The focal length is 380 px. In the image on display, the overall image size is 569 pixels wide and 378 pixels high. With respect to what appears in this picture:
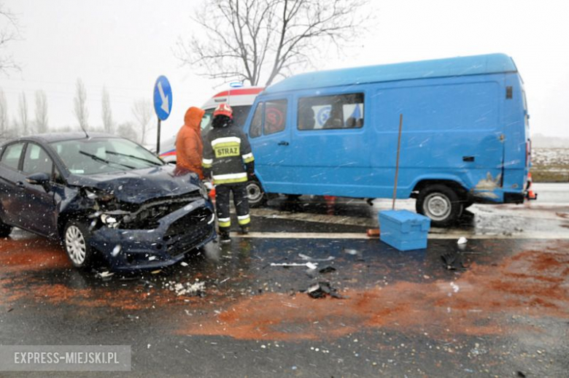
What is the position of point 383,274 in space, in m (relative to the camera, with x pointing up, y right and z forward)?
(-0.96, 1.11, 4.30)

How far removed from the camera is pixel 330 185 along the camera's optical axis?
703 centimetres

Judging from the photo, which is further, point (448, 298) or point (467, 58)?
point (467, 58)

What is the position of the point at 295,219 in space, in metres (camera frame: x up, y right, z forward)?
(-0.56, 0.21, 7.09)

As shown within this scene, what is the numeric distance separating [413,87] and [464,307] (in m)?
3.86

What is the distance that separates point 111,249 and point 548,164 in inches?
963

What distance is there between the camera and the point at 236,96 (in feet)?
33.7

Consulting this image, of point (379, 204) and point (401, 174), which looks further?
point (379, 204)

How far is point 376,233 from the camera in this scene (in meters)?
5.82

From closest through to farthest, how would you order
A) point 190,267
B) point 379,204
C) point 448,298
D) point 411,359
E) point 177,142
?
point 411,359 → point 448,298 → point 190,267 → point 177,142 → point 379,204

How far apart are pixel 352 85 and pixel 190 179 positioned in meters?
3.36

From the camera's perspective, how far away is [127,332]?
3125 millimetres

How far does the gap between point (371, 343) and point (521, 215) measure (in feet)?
19.4

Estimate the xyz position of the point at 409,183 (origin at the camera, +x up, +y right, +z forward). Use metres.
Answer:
(0.09, 2.08, 6.37)

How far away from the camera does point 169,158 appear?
9.45 m

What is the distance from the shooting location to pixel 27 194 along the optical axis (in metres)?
5.07

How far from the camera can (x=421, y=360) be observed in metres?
2.67

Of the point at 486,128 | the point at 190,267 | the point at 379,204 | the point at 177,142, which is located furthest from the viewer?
the point at 379,204

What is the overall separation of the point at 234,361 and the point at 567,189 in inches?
486

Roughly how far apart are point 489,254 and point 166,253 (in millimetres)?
4045

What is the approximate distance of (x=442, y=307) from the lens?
348 centimetres

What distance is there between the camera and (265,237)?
583 cm
